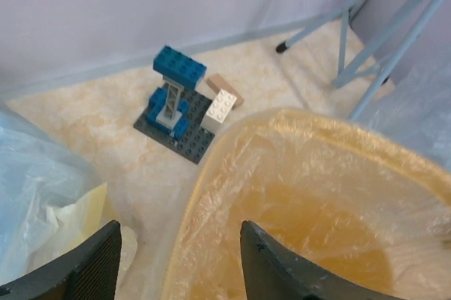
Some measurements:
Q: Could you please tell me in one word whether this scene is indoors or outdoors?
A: Indoors
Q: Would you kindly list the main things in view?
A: Toy bricks, a large tan container, light-blue sheet-like material, metal legs, gripper fingers
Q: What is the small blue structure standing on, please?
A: A dark studded baseplate
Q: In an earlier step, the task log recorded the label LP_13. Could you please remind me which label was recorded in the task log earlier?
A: LP_13
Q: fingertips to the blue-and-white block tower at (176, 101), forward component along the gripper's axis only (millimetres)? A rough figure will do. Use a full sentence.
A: The approach depth from the fingertips to the blue-and-white block tower at (176, 101) is about 340mm.
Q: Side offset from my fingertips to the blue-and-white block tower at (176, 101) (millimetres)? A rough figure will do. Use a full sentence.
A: The off-center distance of the blue-and-white block tower at (176, 101) from the gripper centerline is 7mm to the left.
